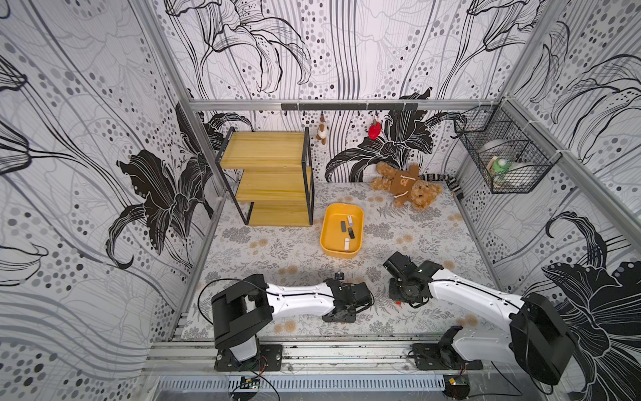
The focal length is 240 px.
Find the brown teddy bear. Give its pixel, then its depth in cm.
(406, 185), 111.7 cm
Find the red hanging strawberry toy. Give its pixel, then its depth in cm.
(374, 130), 96.1 cm
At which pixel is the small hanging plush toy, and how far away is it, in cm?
(322, 131), 95.7 cm
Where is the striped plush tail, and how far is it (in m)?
(453, 184), 1.231 m
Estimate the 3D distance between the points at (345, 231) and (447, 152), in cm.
60.8
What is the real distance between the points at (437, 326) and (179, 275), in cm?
94.2
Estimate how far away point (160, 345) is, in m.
0.797
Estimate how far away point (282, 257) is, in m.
0.980
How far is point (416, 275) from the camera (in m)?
0.614
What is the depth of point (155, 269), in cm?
79.3
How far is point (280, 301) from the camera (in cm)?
47.4
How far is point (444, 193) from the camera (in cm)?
119.7
